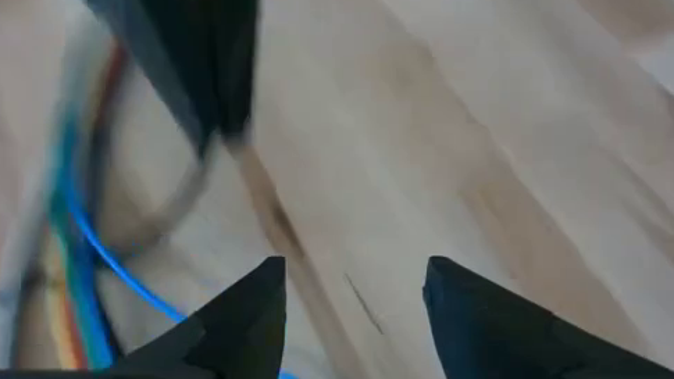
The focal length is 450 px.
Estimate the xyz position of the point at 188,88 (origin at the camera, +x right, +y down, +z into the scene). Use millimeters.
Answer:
(-30, -20, 89)

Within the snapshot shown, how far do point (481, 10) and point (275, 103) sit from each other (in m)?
0.114

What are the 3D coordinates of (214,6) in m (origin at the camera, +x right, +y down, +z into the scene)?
(-0.025, -0.038, 0.092)

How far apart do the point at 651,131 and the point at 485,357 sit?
0.169m

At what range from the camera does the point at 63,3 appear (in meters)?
0.212

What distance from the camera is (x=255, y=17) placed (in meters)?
0.096

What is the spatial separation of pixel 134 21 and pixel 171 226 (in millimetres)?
87

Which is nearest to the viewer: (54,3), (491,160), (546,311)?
(546,311)

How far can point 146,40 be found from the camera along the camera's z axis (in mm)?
92

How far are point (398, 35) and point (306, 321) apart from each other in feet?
0.453

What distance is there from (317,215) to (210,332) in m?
0.104

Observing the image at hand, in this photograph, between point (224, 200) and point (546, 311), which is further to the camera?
point (224, 200)

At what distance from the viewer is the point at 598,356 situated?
2.43 inches

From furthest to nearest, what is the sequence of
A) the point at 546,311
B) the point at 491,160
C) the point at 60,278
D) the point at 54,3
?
the point at 54,3, the point at 491,160, the point at 60,278, the point at 546,311

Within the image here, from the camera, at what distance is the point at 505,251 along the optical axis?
0.547ft

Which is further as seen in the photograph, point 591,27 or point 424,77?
point 591,27

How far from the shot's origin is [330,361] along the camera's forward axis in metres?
0.145

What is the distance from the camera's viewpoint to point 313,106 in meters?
0.192

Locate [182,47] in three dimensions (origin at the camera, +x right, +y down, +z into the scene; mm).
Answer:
(-31, -28, 88)

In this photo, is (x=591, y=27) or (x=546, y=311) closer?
(x=546, y=311)

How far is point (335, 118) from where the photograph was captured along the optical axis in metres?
0.189

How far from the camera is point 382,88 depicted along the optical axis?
0.651ft

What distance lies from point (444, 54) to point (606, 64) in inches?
2.95
